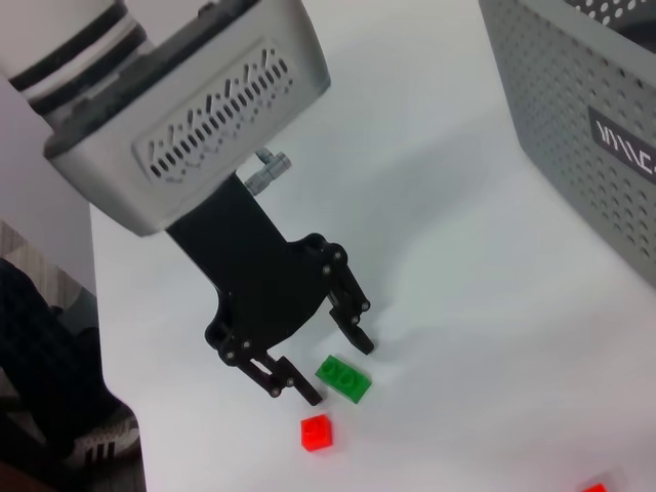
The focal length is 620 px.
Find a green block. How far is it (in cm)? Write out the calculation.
Position in the image: (343, 378)
Endpoints: (322, 363), (365, 392)
Size in the image = sqrt((365 - 322)^2 + (392 - 363)^2) = 52 px
True size ≈ 3.3 cm
Depth = focal length * true size / size in the image = 620 * 3.3 / 52 = 39.3 cm
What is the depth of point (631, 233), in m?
0.308
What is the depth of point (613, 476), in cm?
28.8
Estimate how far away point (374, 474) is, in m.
0.336
